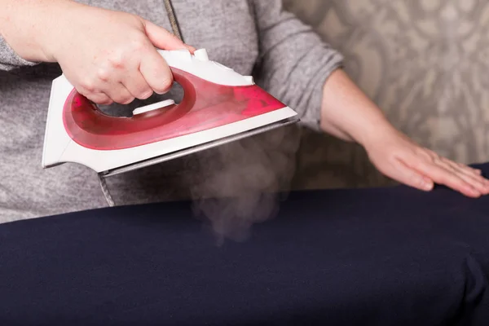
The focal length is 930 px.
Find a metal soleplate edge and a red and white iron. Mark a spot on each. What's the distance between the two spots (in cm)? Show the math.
Metal soleplate edge: at (198, 148), depth ≈ 97.2 cm
Red and white iron: at (160, 122), depth ≈ 98.2 cm
Difference across the image ≈ 5.0 cm
Depth difference = 98.2 − 97.2 = 1.0 cm
Straight-line distance = √(difference across the image² + depth difference²) = √(5.0² + 1.0²) = 5.1 cm
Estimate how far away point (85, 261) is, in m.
0.89
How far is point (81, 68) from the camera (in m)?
0.92
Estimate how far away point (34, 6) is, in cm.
92.6
